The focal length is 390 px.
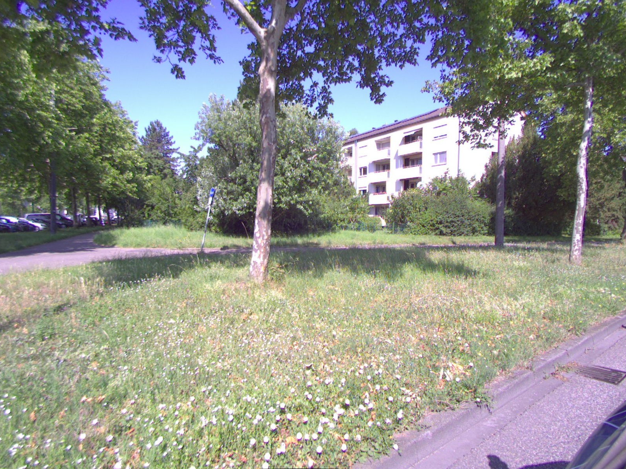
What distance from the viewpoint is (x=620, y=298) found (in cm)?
705

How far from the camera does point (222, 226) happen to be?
30865 mm

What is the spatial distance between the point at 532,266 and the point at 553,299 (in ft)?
17.7

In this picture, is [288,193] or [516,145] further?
[516,145]

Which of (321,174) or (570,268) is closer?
(570,268)

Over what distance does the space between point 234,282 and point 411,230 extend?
2481 centimetres

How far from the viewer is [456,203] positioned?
105 feet

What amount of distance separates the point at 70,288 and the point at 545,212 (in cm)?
3850

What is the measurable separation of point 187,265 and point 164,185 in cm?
2574

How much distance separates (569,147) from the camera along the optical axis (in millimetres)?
24869

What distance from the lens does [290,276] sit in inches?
329

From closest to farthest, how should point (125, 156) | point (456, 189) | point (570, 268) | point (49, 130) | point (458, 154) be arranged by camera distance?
point (570, 268) → point (49, 130) → point (456, 189) → point (125, 156) → point (458, 154)

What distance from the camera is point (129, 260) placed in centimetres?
1233

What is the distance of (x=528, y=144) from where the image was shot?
37.3m

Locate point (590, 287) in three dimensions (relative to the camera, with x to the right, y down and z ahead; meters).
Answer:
(5.65, 1.04, 8.09)

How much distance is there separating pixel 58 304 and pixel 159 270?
13.0ft

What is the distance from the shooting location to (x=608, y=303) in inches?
255

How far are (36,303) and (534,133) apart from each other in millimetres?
42358

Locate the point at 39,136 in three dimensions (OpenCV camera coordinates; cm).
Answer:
(-1560, -538, 2168)

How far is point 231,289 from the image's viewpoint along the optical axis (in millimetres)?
7042

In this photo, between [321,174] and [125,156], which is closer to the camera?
[321,174]

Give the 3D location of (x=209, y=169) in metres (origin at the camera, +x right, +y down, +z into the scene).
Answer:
(-6.89, -4.21, 25.73)

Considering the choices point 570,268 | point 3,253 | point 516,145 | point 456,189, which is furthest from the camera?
point 516,145
